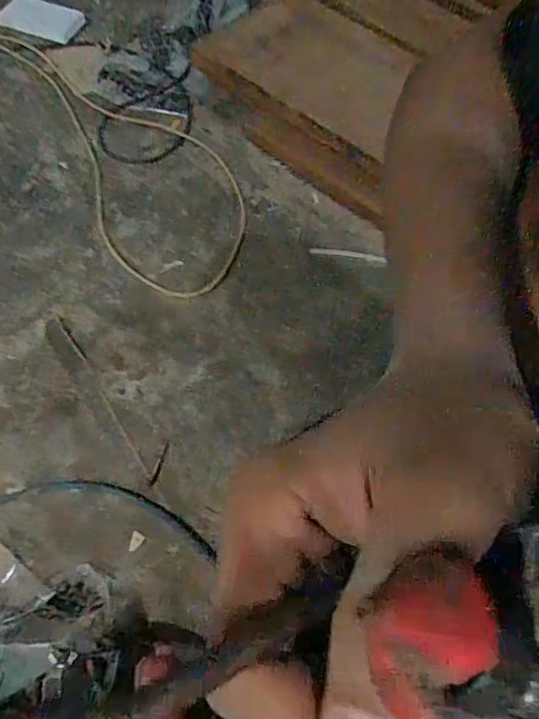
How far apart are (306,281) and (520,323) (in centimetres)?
44.7

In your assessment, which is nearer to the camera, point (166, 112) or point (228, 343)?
point (228, 343)

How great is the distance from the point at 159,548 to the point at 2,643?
6.93 inches

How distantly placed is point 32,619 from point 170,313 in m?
0.397

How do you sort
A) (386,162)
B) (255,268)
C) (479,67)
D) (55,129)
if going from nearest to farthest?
(479,67) → (386,162) → (255,268) → (55,129)

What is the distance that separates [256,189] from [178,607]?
22.95 inches

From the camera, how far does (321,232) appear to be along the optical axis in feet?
2.496

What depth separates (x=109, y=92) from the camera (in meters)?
0.856

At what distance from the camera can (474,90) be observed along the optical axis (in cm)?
54.8

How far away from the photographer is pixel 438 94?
1.839 feet

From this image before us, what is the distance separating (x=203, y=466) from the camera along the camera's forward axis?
625 mm

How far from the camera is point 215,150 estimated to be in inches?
32.18

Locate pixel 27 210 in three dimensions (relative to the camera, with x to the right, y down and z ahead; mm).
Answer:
(-361, -223, 763)

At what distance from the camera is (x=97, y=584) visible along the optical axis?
22.39 inches

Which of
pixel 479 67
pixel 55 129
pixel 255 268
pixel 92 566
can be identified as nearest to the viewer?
pixel 479 67

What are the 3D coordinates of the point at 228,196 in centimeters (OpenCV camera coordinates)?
(-6.3, -24.8, 77.8)

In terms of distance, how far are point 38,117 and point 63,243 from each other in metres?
0.249

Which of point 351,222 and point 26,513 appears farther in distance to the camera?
point 351,222

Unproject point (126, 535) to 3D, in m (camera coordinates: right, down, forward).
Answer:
(-0.166, 0.205, 0.596)

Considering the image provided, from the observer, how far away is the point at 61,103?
852 mm

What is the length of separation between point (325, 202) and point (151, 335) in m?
0.332

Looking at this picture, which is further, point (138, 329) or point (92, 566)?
point (138, 329)

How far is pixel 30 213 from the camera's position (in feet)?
2.497
